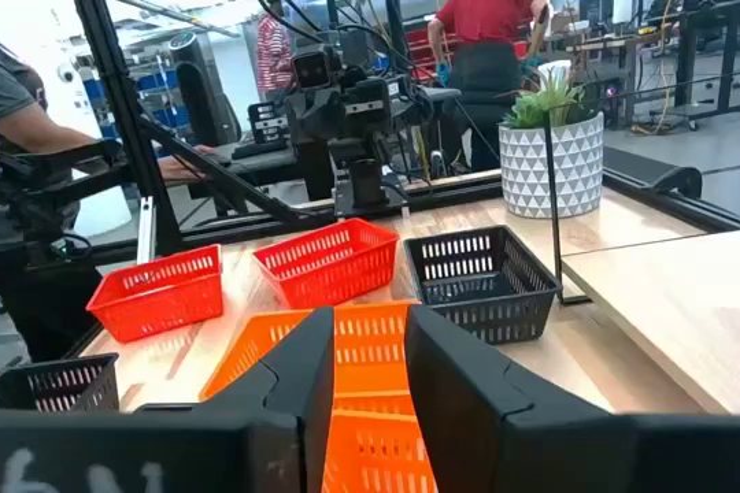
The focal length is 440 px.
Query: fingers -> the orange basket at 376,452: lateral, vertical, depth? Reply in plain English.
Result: 0.8 inches right, 5.8 inches down and 4.1 inches forward in the hand's frame.
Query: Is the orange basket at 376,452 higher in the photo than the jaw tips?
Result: No.
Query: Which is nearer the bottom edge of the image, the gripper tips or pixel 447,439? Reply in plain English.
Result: Pixel 447,439 is closer to the bottom edge than the gripper tips.
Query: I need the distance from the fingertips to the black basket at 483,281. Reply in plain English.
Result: About 15.2 inches from the black basket at 483,281.
